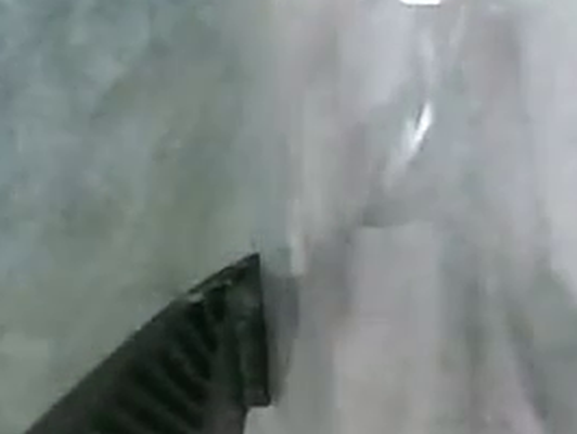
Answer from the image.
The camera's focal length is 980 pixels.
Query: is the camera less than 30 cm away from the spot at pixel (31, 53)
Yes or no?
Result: yes
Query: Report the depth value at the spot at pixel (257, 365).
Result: 12.4 cm
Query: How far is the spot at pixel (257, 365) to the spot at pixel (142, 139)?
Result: 3.2 cm
